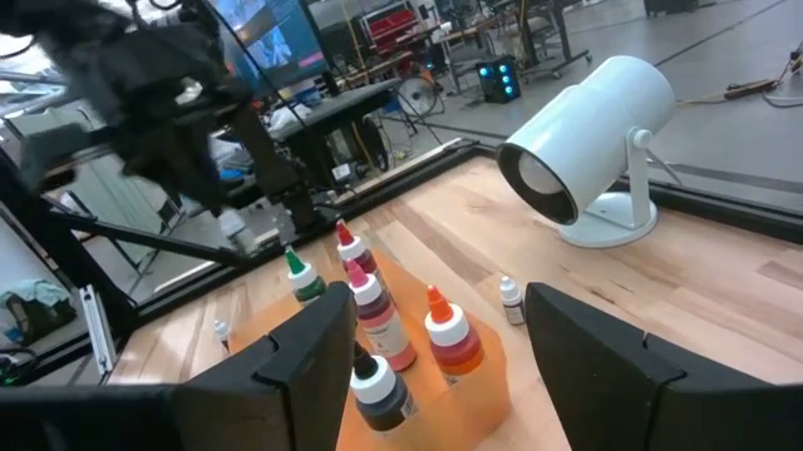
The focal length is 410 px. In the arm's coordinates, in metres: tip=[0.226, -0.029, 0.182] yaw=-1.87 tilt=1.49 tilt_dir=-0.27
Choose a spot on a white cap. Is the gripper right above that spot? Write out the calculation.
White cap: pixel (447, 332)
Where the gripper would land: below the image
Offset right in the image ≈ -0.019 m
Offset up in the image ≈ 0.122 m
Image right, in the arm's axes = (cos(yaw), sin(yaw)) = (cos(-1.87), sin(-1.87)) = (-0.295, -0.956)
Image up, in the arm's axes = (-sin(yaw), cos(yaw)) = (0.956, -0.295)
Move = offset right × image right + offset up × image up = -0.019 × (-0.295, -0.956) + 0.122 × (0.956, -0.295) = (0.122, -0.018) m
Target = tip + move = (0.226, -0.029) + (0.122, -0.018) = (0.348, -0.047) m
Length of the move = √(0.122² + (-0.018)²) = 0.123 m
Lined up (within 0.02 m)? 0.123 ≥ 0.02, so no
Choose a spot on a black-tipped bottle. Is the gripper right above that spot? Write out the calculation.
Black-tipped bottle: pixel (385, 405)
Where the gripper would land: below the image
Offset right in the image ≈ -0.066 m
Offset up in the image ≈ 0.089 m
Image right, in the arm's axes = (cos(yaw), sin(yaw)) = (cos(-1.87), sin(-1.87)) = (-0.295, -0.956)
Image up, in the arm's axes = (-sin(yaw), cos(yaw)) = (0.956, -0.295)
Move = offset right × image right + offset up × image up = -0.066 × (-0.295, -0.956) + 0.089 × (0.956, -0.295) = (0.105, 0.037) m
Target = tip + move = (0.226, -0.029) + (0.105, 0.037) = (0.331, 0.008) m
Length of the move = √(0.105² + 0.037²) = 0.111 m
Lined up (within 0.02 m)? 0.111 ≥ 0.02, so no
